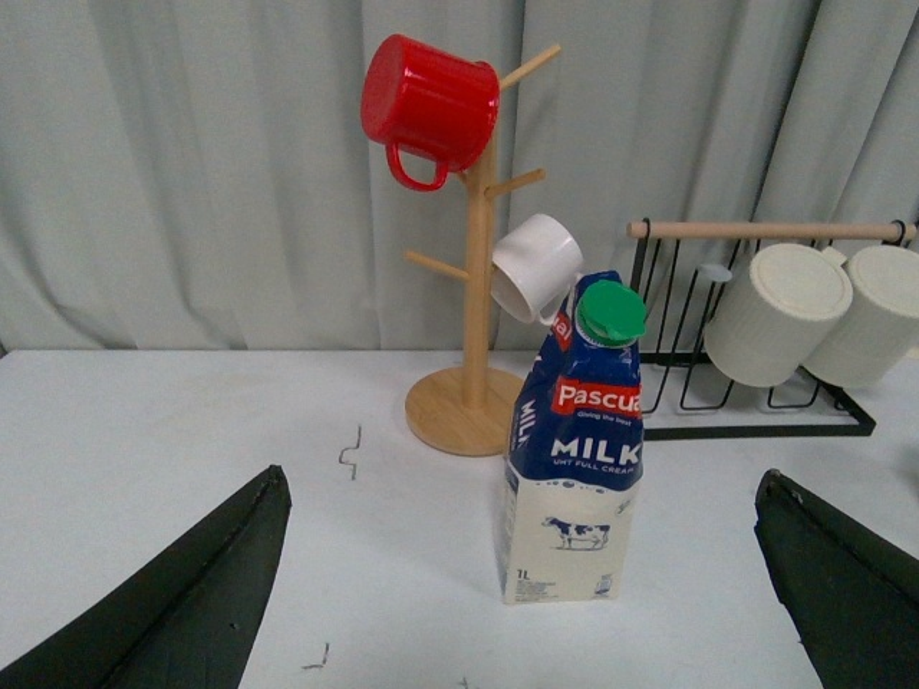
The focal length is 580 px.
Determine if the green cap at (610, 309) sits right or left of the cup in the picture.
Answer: right
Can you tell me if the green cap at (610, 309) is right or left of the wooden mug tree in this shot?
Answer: right
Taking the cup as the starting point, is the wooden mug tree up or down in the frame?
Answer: down
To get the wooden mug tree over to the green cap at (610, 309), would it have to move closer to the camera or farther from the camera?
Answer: closer
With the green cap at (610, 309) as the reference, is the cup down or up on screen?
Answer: up
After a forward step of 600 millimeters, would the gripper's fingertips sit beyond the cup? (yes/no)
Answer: yes
